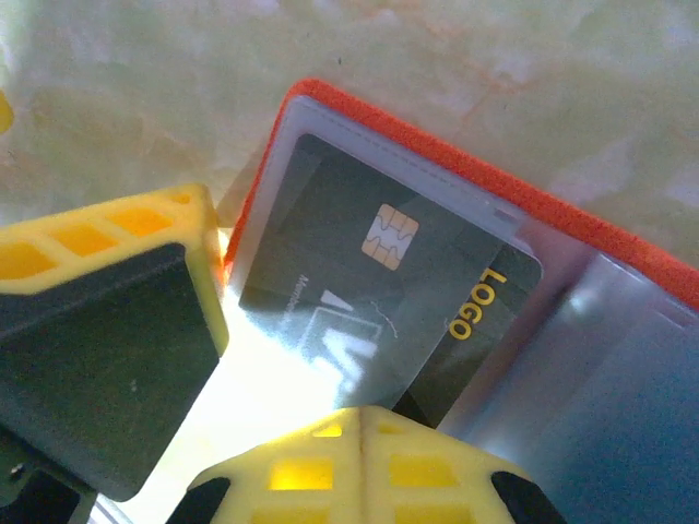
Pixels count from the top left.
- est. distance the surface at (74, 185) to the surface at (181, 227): 86 mm
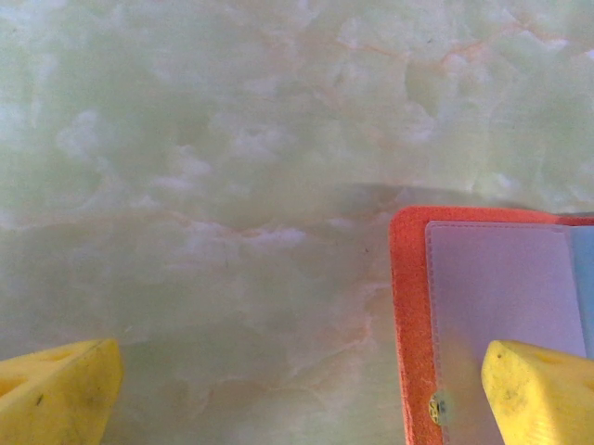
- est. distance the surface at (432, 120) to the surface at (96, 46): 111 mm
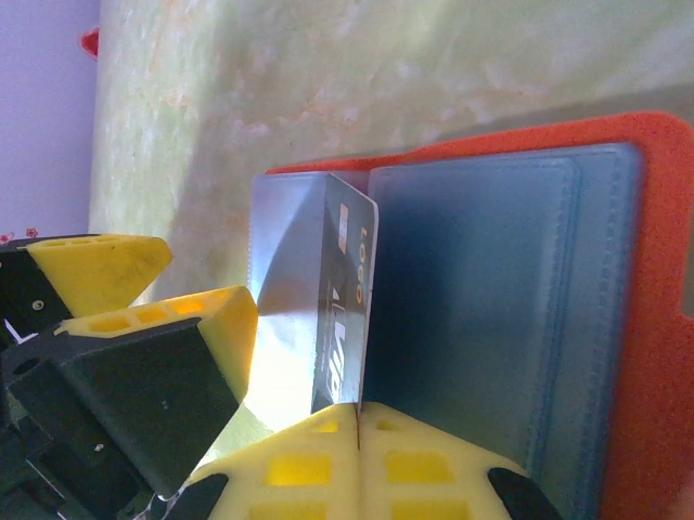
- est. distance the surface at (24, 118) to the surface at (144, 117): 310 mm
